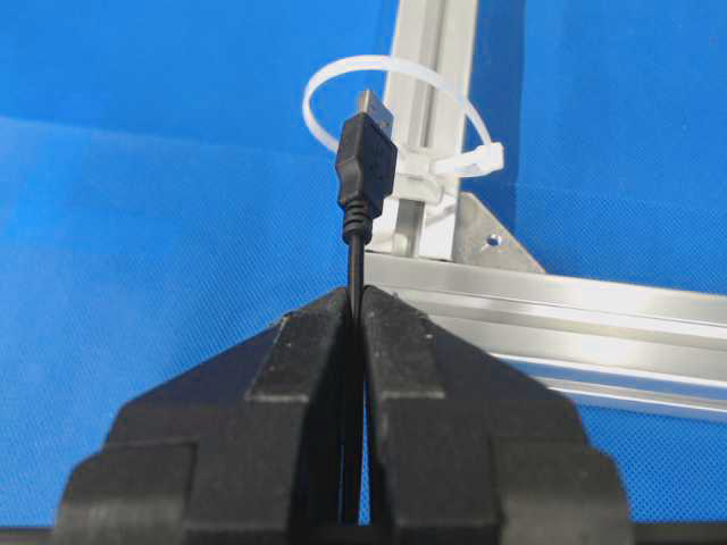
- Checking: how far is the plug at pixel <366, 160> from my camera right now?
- 17 cm.
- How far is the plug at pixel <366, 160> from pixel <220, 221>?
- 11 cm.
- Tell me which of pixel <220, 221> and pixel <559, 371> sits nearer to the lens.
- Pixel <559, 371>.
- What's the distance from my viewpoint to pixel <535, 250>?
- 26 cm.
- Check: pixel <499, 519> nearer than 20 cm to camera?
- Yes.
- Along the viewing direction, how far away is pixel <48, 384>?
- 24 cm.
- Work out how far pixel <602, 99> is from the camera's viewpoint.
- 29 cm.
